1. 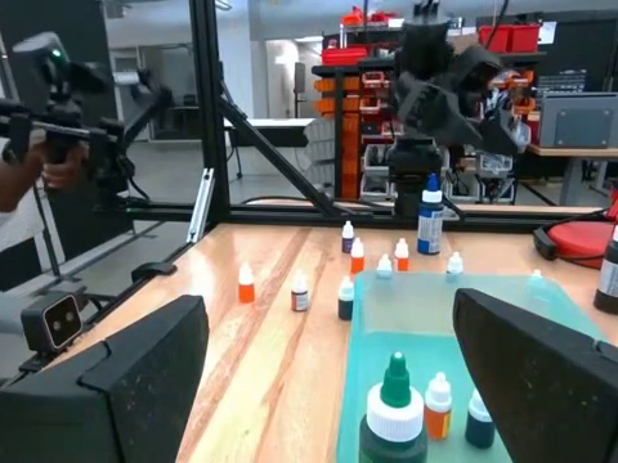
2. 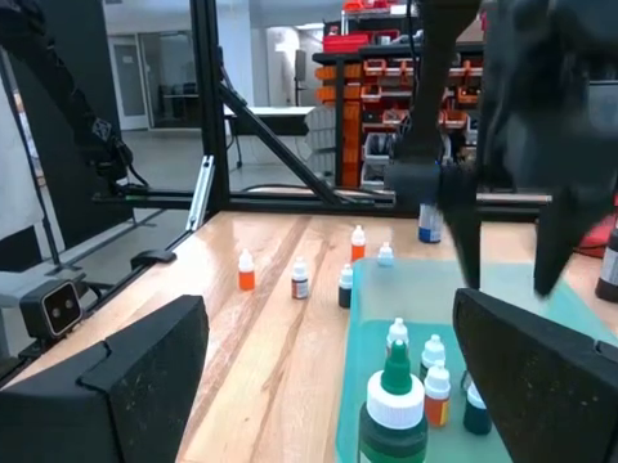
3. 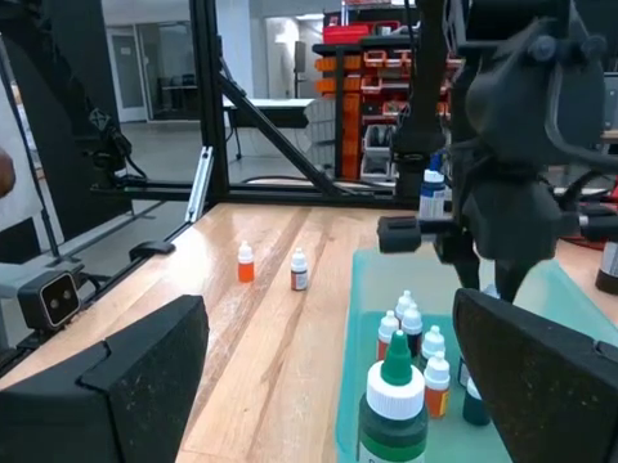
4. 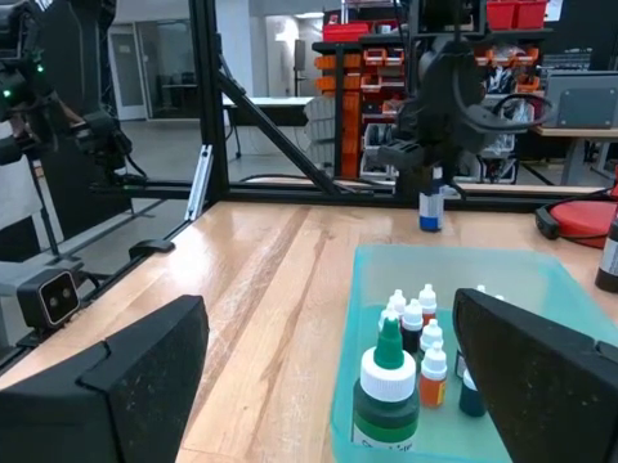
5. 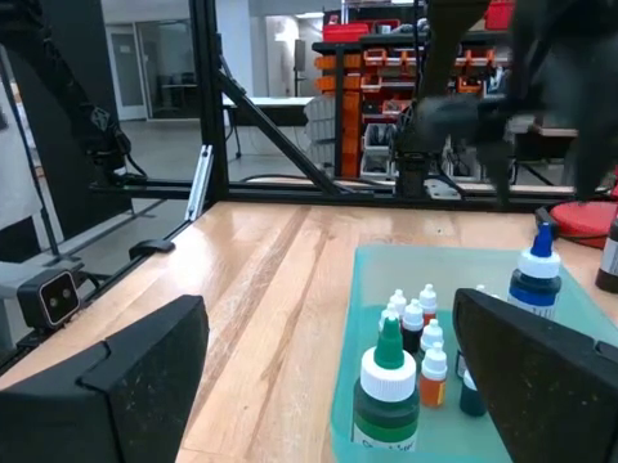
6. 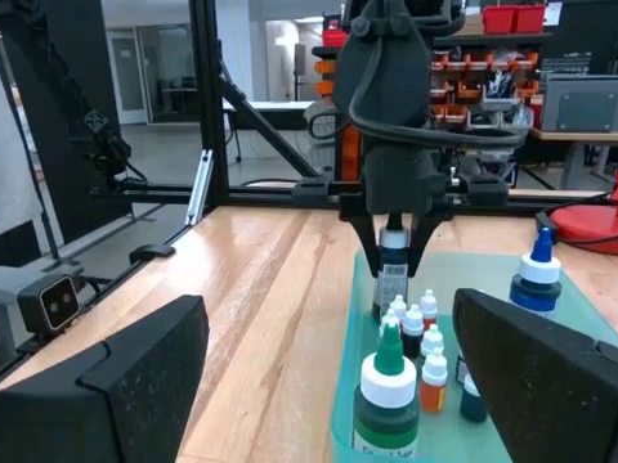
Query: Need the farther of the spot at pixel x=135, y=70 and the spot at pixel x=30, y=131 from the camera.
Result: spot at pixel x=135, y=70
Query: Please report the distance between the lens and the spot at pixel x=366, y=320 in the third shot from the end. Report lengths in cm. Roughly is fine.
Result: 41
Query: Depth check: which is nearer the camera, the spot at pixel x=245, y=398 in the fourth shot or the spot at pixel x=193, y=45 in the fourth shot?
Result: spot at pixel x=245, y=398 in the fourth shot
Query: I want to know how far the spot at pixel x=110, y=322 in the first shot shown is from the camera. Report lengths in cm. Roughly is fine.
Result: 46
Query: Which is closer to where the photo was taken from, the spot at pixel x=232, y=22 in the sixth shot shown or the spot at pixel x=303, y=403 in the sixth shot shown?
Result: spot at pixel x=303, y=403 in the sixth shot shown
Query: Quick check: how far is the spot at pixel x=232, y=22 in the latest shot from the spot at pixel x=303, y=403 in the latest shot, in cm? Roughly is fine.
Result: 460
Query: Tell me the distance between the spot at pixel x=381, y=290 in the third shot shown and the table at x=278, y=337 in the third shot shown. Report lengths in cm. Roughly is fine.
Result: 11
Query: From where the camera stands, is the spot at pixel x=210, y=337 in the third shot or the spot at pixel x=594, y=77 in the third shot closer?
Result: spot at pixel x=594, y=77 in the third shot
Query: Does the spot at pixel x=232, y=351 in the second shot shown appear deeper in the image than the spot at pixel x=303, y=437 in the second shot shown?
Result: Yes.
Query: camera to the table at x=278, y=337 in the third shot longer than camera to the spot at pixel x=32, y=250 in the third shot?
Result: No.
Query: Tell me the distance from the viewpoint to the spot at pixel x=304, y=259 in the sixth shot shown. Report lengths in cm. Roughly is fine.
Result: 57
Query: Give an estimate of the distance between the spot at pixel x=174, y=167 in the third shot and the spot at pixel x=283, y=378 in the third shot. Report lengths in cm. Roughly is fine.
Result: 312
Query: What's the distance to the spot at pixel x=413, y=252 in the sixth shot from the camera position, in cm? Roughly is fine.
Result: 39
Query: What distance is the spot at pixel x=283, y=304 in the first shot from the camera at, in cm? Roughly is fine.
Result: 50
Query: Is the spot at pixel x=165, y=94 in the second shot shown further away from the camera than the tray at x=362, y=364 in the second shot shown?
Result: Yes.
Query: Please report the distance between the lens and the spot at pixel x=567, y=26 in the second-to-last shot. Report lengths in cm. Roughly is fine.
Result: 26
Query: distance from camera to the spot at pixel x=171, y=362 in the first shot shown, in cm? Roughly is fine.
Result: 8
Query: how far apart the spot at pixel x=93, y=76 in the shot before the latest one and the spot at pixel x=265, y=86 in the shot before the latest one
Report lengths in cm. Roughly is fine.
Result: 201
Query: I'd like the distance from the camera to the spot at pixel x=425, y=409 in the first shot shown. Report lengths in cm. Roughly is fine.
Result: 30
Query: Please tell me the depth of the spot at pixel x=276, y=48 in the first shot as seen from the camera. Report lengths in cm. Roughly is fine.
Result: 430
